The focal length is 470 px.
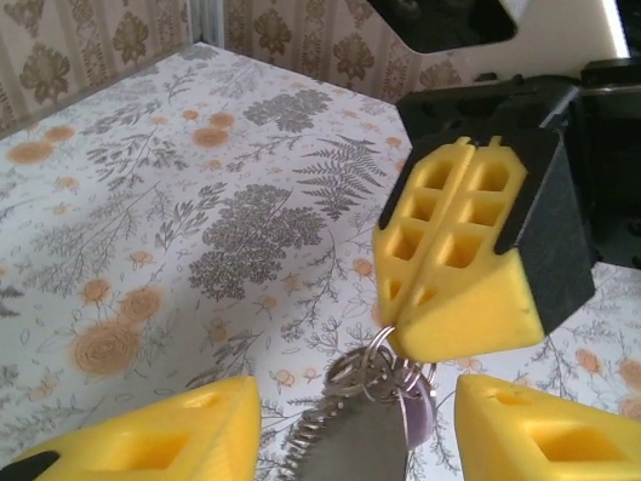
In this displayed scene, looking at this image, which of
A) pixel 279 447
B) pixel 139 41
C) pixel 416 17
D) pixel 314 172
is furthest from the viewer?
pixel 139 41

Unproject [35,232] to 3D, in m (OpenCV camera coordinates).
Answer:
(-0.247, -0.008, 0.423)

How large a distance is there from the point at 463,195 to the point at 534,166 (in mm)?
21

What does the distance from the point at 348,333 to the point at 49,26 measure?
502mm

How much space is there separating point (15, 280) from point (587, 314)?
481mm

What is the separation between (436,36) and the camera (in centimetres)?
13.9

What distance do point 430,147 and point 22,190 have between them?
17.37 inches

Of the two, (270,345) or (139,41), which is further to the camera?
(139,41)

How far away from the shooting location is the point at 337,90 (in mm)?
670

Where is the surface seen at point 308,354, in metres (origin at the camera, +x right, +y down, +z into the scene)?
(-0.009, 0.085, 0.359)

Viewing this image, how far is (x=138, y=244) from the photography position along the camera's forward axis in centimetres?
42.4

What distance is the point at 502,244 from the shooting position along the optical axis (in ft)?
0.383

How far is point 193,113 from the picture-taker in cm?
58.8

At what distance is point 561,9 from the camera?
0.128 metres

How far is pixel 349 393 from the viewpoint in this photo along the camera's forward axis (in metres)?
0.136

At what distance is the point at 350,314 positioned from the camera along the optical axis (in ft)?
1.276

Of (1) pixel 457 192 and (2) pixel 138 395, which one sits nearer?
(1) pixel 457 192
